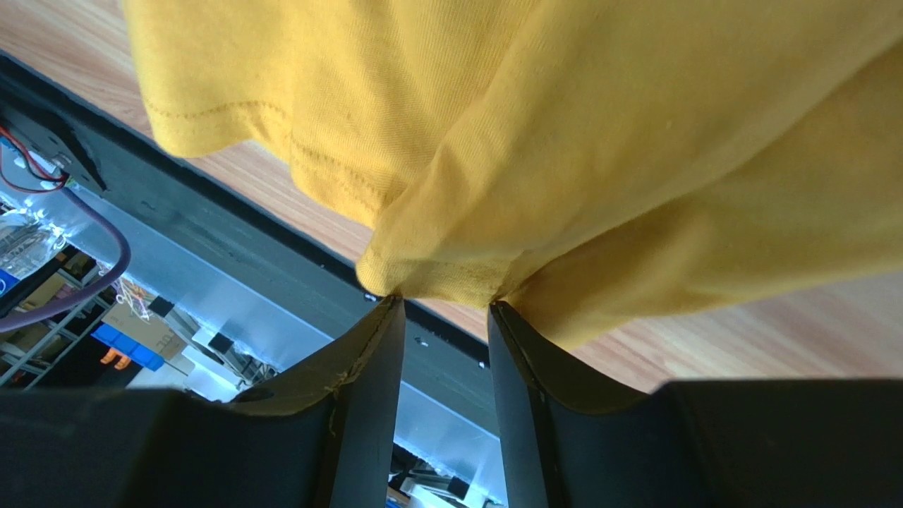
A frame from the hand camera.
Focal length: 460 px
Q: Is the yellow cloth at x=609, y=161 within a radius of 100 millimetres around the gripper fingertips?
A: yes
